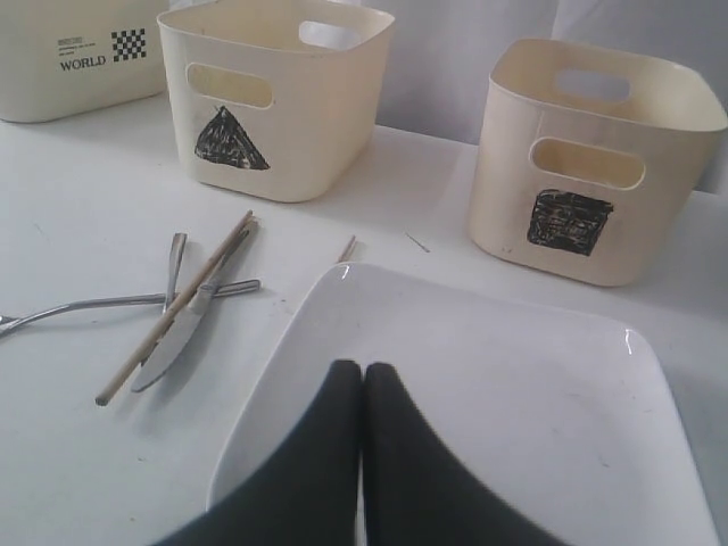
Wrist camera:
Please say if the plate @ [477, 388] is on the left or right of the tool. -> right
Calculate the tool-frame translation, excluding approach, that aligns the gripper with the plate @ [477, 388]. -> 7.6 cm right and 13.6 cm down
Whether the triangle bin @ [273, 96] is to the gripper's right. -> no
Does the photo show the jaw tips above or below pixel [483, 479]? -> above
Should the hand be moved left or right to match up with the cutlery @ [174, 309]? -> left
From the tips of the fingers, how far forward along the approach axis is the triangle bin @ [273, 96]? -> 39.1 cm
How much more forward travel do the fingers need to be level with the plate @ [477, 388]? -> 20.3 cm
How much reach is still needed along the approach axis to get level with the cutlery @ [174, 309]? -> 24.3 cm
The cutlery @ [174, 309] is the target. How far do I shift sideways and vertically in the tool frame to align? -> 12.4 cm left and 9.9 cm down
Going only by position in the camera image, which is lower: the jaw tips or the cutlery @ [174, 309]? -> the jaw tips
